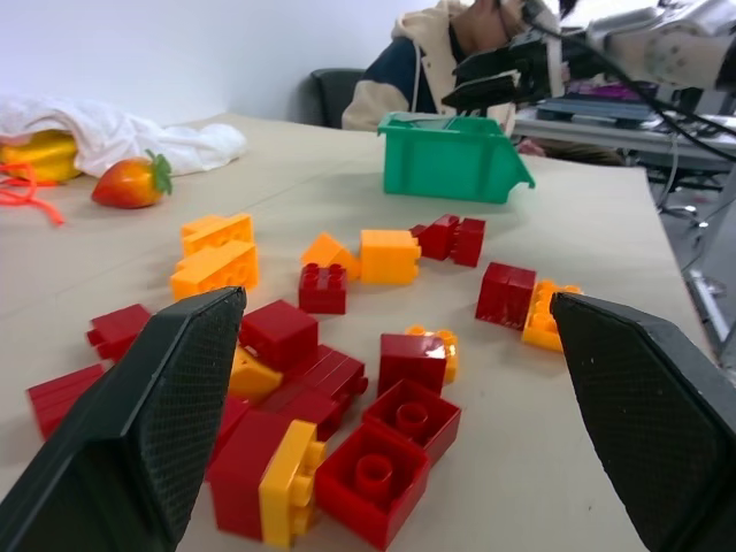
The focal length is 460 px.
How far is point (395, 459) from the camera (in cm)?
17.6
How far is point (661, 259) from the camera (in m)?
0.426
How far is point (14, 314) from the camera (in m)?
0.280
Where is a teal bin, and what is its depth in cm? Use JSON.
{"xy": [481, 171], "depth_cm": 54.0}
